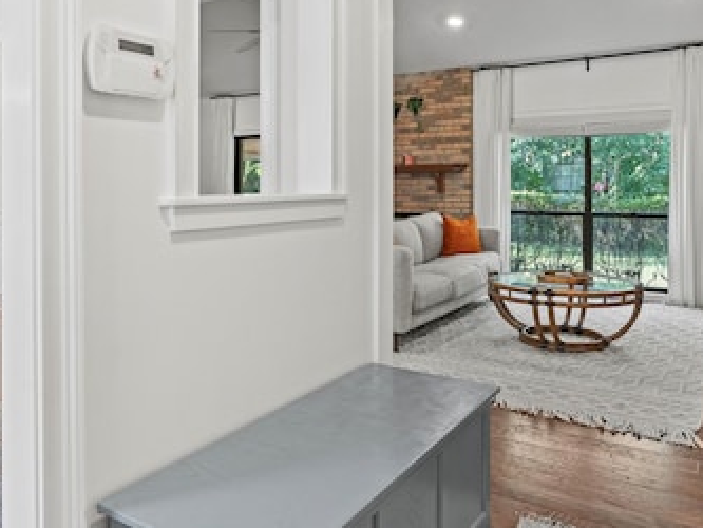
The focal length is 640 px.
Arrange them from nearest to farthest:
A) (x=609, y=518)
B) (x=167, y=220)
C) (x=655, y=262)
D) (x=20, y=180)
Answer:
(x=20, y=180) → (x=167, y=220) → (x=609, y=518) → (x=655, y=262)

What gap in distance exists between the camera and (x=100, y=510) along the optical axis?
142 centimetres

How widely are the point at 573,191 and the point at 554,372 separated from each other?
136 inches

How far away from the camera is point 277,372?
6.50 ft

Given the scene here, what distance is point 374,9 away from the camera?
233 cm

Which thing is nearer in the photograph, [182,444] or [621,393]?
[182,444]

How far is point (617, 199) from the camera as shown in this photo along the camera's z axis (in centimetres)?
673

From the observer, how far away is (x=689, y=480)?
8.75ft

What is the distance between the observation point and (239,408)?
1836 mm

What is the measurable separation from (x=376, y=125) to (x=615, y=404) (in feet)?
6.79

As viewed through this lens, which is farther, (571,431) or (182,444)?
(571,431)

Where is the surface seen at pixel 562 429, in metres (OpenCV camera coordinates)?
(0.99, 0.77, 3.17)

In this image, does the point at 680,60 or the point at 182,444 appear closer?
the point at 182,444

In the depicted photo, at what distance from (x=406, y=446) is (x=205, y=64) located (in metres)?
5.71

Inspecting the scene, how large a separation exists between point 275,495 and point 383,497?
9.4 inches

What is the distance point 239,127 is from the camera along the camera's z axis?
8532 millimetres

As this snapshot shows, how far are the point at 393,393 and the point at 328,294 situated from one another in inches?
15.3

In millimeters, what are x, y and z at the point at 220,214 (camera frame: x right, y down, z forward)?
(-352, -136, 1689)

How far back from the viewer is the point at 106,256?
140cm

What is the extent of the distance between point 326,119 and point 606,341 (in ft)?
10.2

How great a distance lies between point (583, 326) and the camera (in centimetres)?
507

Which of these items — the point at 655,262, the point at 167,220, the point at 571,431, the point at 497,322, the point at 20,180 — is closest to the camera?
the point at 20,180

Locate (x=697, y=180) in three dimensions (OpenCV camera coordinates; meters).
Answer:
(3.23, -0.80, 6.11)
